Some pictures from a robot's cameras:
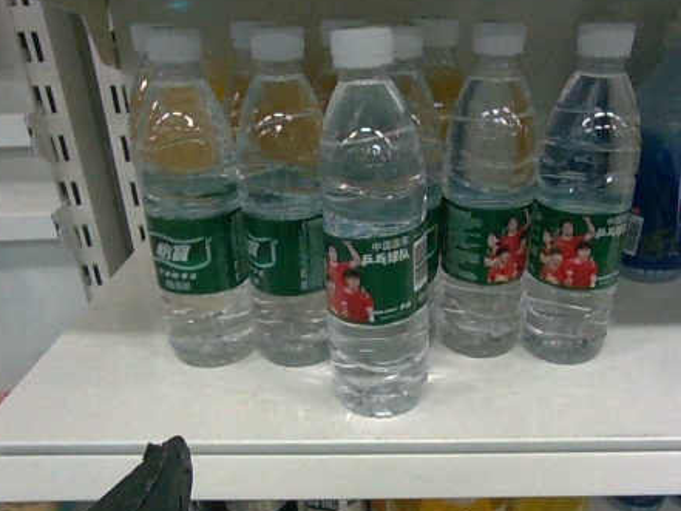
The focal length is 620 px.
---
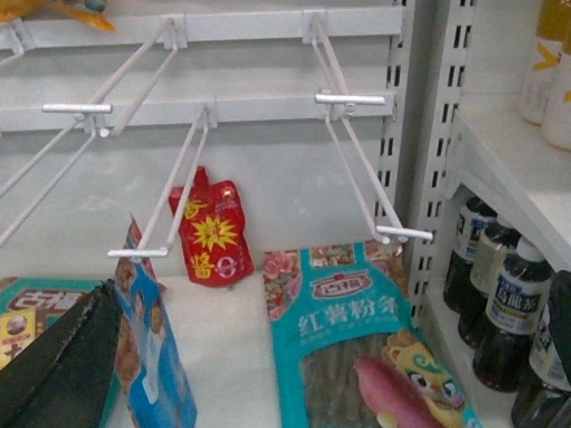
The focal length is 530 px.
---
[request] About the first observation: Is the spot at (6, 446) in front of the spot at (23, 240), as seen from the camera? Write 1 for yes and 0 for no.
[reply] 1
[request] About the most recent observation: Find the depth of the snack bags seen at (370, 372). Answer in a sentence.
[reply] Its depth is about 0.543 m.
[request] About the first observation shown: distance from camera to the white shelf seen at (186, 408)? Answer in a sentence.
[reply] I'd say 0.403 m.
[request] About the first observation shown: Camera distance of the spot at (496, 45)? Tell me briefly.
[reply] 0.373 m, roughly.
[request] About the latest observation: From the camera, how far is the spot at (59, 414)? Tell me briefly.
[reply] 0.076 m from the camera.
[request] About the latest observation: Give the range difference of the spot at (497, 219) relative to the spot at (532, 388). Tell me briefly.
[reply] 0.085 m behind.
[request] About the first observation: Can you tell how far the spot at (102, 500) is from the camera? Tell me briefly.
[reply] Maybe 0.083 m.
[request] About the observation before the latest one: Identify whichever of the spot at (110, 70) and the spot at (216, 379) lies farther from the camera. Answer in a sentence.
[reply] I'd go with the spot at (110, 70).
